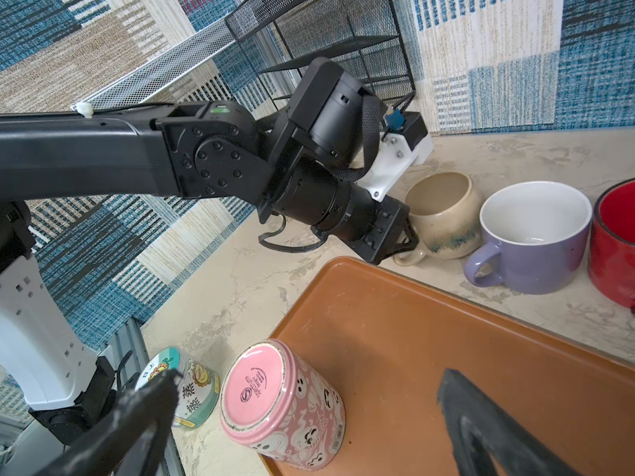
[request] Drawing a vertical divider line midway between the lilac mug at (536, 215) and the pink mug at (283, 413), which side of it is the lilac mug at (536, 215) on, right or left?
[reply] right
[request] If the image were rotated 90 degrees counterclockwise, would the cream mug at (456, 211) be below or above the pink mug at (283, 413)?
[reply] above
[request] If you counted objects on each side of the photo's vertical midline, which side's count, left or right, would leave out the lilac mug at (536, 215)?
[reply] left
